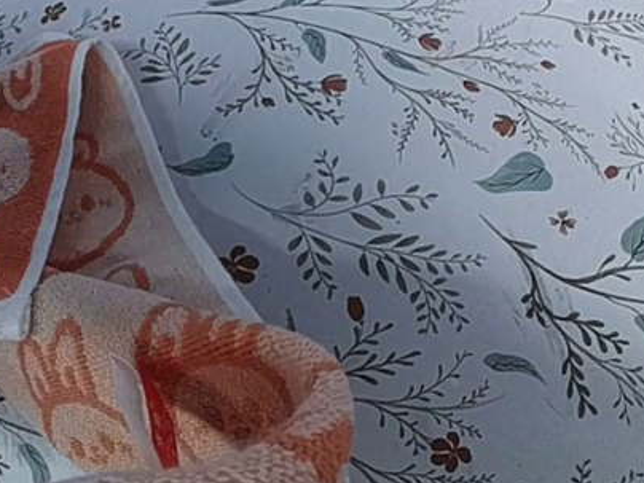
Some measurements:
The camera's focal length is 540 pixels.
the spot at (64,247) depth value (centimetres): 18.8
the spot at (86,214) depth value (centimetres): 19.3
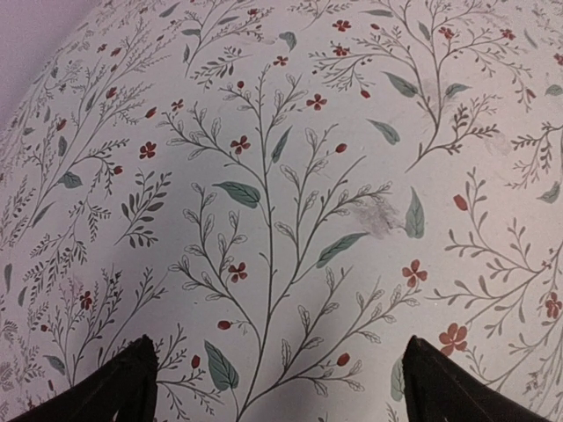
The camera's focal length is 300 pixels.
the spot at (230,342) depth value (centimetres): 16.2
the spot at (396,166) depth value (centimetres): 17.8
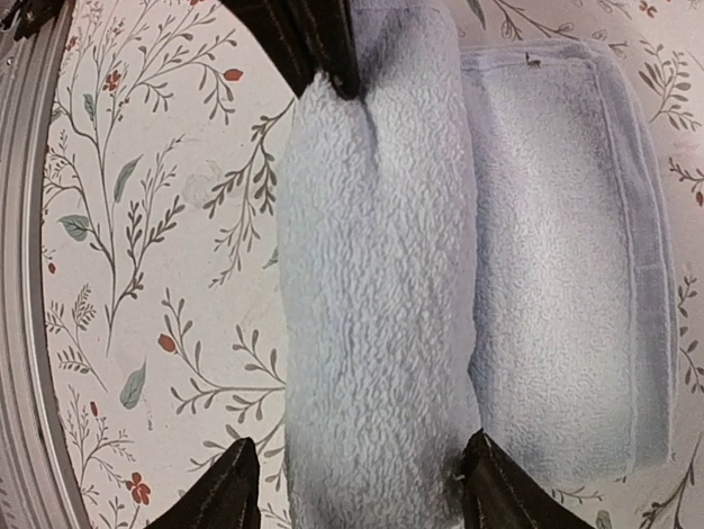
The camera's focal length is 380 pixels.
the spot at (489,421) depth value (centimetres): 12.7
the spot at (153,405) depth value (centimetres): 15.8
